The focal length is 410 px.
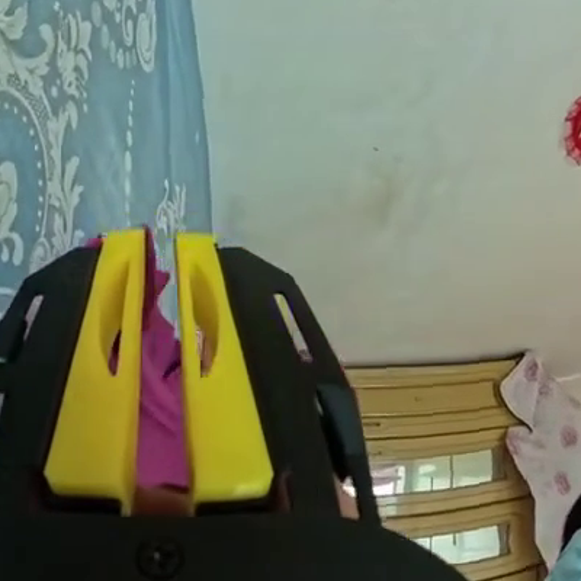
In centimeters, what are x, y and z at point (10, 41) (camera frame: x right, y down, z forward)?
(-13.1, -12.5, 14.4)

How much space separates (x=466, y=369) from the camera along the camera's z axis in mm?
2349

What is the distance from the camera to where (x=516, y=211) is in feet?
4.314

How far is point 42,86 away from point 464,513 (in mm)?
2455

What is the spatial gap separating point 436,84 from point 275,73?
39.3 cm

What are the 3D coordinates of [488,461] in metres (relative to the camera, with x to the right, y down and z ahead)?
(1.155, 0.935, 2.128)

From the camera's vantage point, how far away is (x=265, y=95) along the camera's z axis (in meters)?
0.877

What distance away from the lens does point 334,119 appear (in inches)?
38.01

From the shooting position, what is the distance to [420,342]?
2.124 metres

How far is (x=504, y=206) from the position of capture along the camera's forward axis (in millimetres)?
1296

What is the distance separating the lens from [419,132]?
102.2 centimetres

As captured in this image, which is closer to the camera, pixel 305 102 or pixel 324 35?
pixel 324 35

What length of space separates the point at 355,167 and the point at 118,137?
0.873 meters

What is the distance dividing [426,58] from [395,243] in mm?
678

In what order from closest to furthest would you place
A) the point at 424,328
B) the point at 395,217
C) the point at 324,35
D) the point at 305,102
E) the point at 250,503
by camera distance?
the point at 250,503
the point at 324,35
the point at 305,102
the point at 395,217
the point at 424,328

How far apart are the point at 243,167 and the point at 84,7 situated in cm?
84.8

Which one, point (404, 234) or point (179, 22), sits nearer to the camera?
point (179, 22)

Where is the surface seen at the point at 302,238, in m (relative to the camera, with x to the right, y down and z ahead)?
(0.044, -0.168, 1.359)

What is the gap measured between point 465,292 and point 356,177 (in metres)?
0.888

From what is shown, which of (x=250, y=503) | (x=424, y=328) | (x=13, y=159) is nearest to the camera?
(x=250, y=503)

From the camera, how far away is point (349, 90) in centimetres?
89.6

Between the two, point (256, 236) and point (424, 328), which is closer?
point (256, 236)

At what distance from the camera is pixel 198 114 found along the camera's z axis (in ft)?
2.526
